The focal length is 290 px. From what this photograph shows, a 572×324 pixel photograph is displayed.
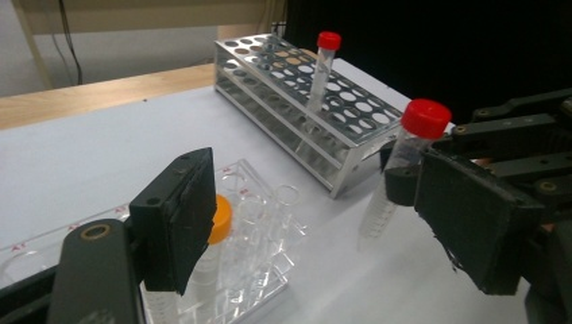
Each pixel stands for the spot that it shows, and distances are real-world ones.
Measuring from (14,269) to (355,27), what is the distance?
1.270m

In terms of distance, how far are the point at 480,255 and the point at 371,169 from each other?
0.269 metres

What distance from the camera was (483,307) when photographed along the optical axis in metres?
0.247

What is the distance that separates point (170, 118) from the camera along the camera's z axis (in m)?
0.364

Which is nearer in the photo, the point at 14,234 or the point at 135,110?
the point at 14,234

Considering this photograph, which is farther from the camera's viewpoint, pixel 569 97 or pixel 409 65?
pixel 409 65

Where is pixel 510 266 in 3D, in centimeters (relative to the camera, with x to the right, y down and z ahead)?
(5.2, 2.4, 6.7)

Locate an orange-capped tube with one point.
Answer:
(220, 216)

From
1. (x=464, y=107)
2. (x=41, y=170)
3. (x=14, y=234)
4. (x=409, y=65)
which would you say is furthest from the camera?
(x=409, y=65)

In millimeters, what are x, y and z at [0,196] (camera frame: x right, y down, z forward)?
(-240, 29, 245)

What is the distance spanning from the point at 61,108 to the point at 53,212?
19.3cm

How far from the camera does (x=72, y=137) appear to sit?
30.9 cm

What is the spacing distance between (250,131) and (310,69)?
10.8 cm

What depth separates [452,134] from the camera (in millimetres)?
165

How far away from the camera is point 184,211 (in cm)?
7.3

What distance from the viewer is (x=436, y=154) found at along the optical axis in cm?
9.1

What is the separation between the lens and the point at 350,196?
318 mm

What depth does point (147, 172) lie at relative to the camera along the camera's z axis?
0.961 feet
